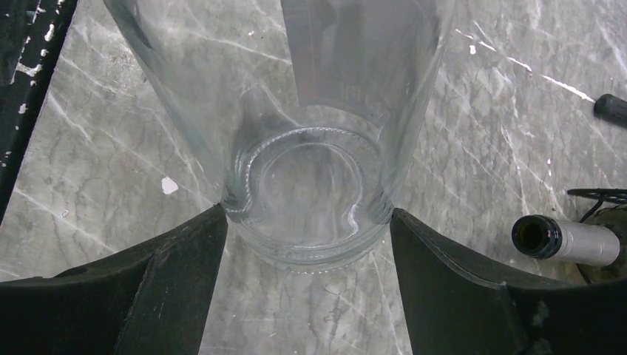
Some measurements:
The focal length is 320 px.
the point at (467, 100) camera depth: 25.3 centimeters.
direct distance the point at (207, 320)–the point at (307, 92): 15.7 centimeters.
3D distance between the point at (467, 100) and the point at (608, 268): 15.7 centimeters.
d(the point at (259, 283), the point at (129, 118)): 12.7 centimeters.
